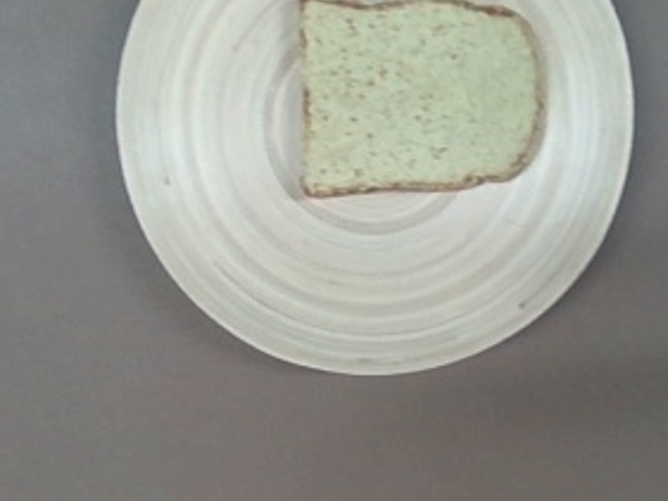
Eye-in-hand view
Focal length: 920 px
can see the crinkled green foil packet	No.
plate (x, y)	<217, 210>
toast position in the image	<417, 96>
